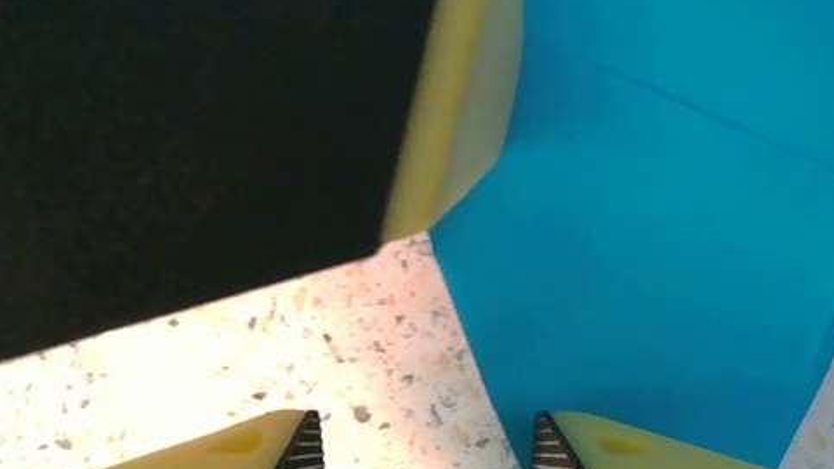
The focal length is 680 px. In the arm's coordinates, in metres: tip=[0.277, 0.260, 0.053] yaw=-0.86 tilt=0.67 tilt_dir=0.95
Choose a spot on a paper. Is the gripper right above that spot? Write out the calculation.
Paper: pixel (694, 30)
Where the gripper would land: (468, 405)
Gap right in the image: about 0.048 m
Gap up in the image: about 0.075 m
Image right, in the arm's axes = (cos(yaw), sin(yaw)) = (cos(-0.86), sin(-0.86)) = (0.652, -0.758)
Image up, in the arm's axes = (-sin(yaw), cos(yaw)) = (0.758, 0.652)
Move = gap right * image right + gap up * image up = 0.048 * (0.652, -0.758) + 0.075 * (0.758, 0.652) = (0.088, 0.013) m
New position = tip + move = (0.277, 0.260) + (0.088, 0.013) = (0.365, 0.273) m
Distance to move = sqrt(0.088^2 + 0.013^2) = 0.089 m
Lined up (within 0.02 m)? 0.089 >= 0.02, so no
